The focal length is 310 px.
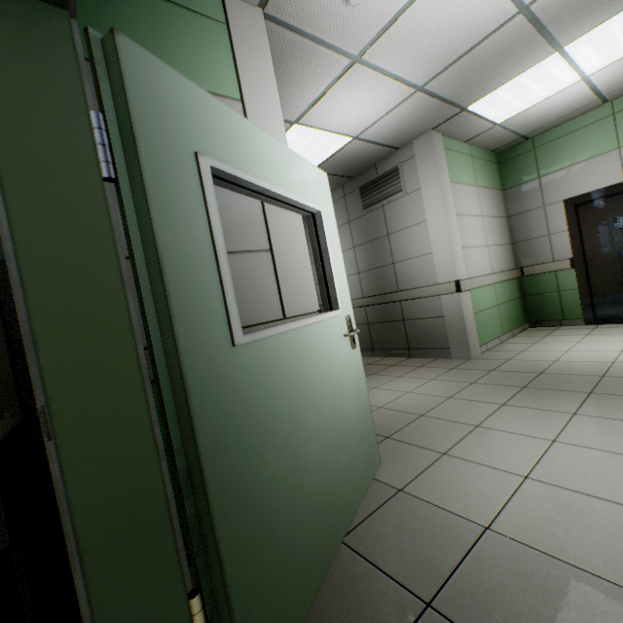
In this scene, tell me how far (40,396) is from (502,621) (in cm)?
160

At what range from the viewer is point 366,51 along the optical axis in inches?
108

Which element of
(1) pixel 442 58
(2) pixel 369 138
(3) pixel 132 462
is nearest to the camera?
(3) pixel 132 462

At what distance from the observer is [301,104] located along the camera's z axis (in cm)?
329

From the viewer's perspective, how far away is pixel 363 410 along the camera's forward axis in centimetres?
204

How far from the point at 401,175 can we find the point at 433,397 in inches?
134

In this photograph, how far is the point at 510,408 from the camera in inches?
105

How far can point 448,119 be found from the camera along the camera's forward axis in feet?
13.8

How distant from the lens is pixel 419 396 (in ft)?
11.1

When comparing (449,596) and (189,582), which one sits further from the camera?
(449,596)

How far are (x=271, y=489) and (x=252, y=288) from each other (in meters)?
1.18

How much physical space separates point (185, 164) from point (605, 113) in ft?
21.2

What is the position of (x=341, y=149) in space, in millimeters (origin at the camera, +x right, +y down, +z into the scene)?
(425, -2321, 4461)

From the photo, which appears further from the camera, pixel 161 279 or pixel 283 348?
pixel 283 348

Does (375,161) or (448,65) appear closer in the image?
(448,65)

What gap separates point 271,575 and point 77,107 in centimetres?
152

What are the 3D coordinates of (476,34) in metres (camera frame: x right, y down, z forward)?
(1.48, -2.48, 2.79)

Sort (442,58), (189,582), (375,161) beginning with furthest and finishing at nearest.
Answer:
(375,161)
(442,58)
(189,582)

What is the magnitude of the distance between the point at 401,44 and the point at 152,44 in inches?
83.6

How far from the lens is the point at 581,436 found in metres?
2.07

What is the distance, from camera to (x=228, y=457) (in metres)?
0.98

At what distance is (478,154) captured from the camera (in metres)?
5.30

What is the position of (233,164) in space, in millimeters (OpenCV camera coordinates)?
(-311, -585, 1236)
